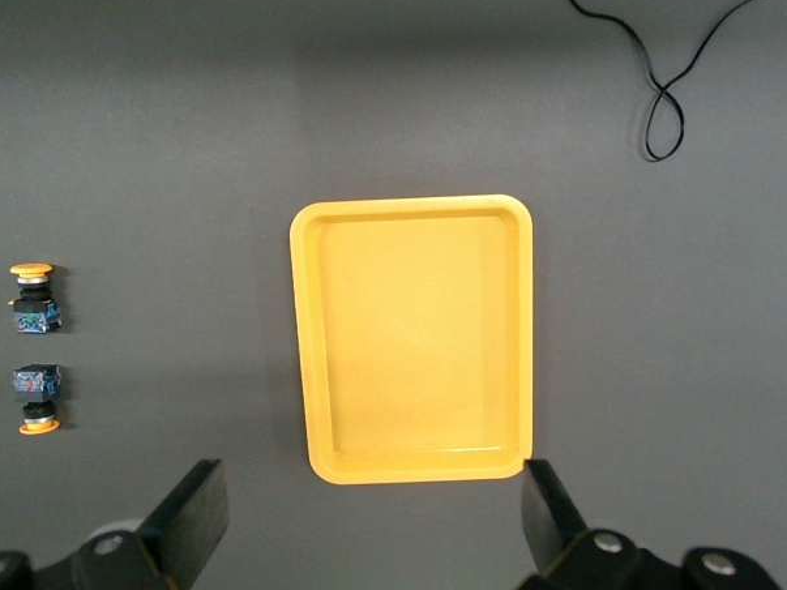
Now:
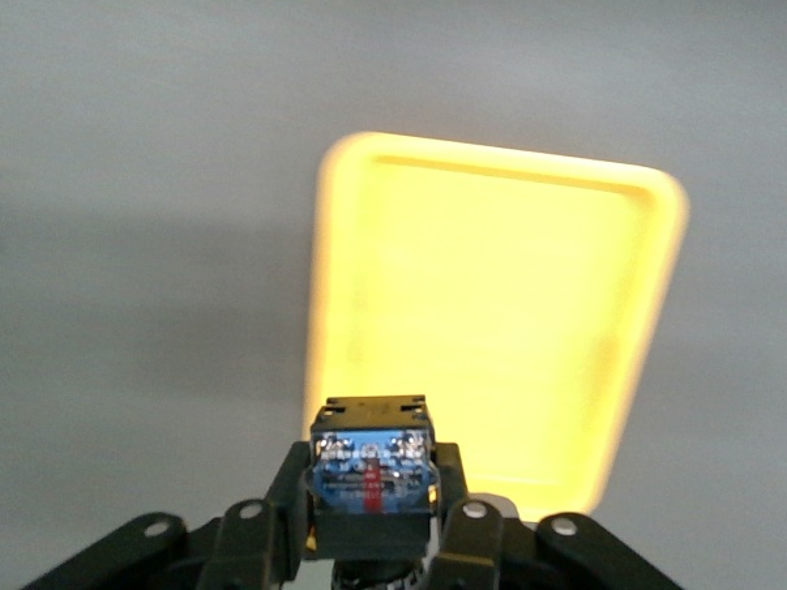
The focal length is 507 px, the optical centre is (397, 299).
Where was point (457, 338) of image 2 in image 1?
[400, 339]
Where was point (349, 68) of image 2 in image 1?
[293, 166]
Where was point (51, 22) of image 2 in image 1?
[107, 171]
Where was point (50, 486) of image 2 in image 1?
[117, 504]
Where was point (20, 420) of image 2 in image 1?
[94, 451]
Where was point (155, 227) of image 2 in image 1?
[179, 291]
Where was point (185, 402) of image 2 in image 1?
[212, 419]
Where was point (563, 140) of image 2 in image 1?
[443, 187]
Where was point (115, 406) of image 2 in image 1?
[161, 430]
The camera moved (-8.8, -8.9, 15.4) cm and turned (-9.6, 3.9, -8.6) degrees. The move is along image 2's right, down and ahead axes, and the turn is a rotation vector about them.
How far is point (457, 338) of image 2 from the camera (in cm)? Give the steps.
Same point in image 1: (400, 339)
Lens distortion: small
Without the rotation = (400, 339) rotated by (9.6, -3.9, 8.6) degrees = (366, 252)
Parallax in x = 366 - 457 = -91 px
Pixels from centre = 366 - 397 = -31 px
Depth = (focal length * move right - pixels from centre * move ahead) / parallax = (507 * (-8.8) - (-31) * 15.4) / (-91) = (-4461.6 - (-477.4)) / (-91) = -3984.2 / (-91) = 43.8 cm
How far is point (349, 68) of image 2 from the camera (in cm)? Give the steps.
Same point in image 1: (293, 166)
Lens distortion: small
Without the rotation = (293, 166) rotated by (9.6, -3.9, 8.6) degrees = (278, 49)
Parallax in x = 278 - 349 = -71 px
Pixels from centre = 278 - 397 = -119 px
Depth = (focal length * move right - pixels from centre * move ahead) / parallax = (507 * (-8.8) - (-119) * 15.4) / (-71) = (-4461.6 - (-1832.6)) / (-71) = -2629 / (-71) = 37.0 cm
